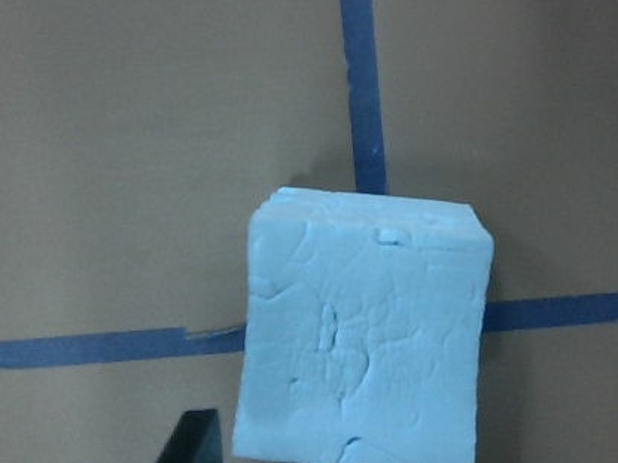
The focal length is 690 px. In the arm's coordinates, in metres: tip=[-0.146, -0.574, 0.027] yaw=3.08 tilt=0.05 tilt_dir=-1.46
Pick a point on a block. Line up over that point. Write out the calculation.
Block: pixel (362, 328)
Going straight down, the gripper lands at: (426, 421)
Gap right in the image ≈ -0.014 m
Gap up in the image ≈ 0.023 m
Image right, in the arm's axes = (cos(yaw), sin(yaw)) = (cos(3.08), sin(3.08)) = (-0.998, 0.062)
Image up, in the arm's axes = (-sin(yaw), cos(yaw)) = (-0.062, -0.998)
Move = gap right · image right + gap up · image up = -0.014 · (-0.998, 0.062) + 0.023 · (-0.062, -0.998) = (0.013, -0.024) m
Target = tip + move = (-0.146, -0.574) + (0.013, -0.024) = (-0.133, -0.598) m
Length of the move = √(0.013² + (-0.024)²) = 0.027 m
Lined up to begin with (within 0.02 m)? 0.027 ≥ 0.02, so no
